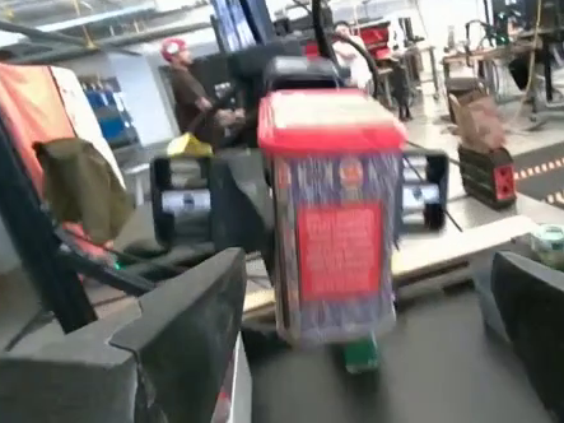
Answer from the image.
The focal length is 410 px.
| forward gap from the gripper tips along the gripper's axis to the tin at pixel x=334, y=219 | 3 cm |
